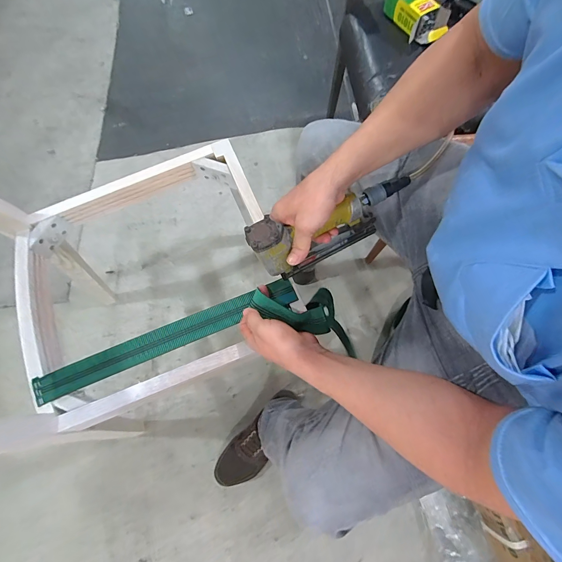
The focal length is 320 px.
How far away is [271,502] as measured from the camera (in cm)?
83.5

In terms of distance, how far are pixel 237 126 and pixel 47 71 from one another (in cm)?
100.2

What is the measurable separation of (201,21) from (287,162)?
101.9cm

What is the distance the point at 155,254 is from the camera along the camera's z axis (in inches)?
42.71

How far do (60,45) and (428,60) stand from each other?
1892 millimetres

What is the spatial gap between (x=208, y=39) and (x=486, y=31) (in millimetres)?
1634

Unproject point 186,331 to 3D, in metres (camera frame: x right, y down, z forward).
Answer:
(-0.157, 0.084, 0.555)

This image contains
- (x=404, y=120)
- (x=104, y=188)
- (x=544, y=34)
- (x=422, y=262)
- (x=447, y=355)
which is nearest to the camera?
(x=544, y=34)

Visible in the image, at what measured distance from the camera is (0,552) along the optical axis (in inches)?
33.37

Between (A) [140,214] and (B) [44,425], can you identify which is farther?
(A) [140,214]

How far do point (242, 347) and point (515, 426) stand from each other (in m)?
0.384

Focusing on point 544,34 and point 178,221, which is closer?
point 544,34

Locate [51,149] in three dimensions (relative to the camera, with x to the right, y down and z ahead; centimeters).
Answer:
(-87.0, -50.4, 127.4)

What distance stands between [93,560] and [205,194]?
1058 millimetres

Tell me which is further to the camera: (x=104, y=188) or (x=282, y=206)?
(x=104, y=188)

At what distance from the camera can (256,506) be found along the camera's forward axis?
32.93 inches

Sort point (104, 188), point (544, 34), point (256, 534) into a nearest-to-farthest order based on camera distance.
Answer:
point (544, 34), point (104, 188), point (256, 534)

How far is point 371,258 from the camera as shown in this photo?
1018 millimetres

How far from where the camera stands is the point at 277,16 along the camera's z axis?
151.5 centimetres

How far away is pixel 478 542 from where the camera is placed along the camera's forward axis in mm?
730

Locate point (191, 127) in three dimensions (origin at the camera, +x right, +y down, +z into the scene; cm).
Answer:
(-33.9, -59.6, 124.9)

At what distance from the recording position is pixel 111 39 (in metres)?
1.573

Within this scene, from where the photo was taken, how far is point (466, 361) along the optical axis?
394 millimetres
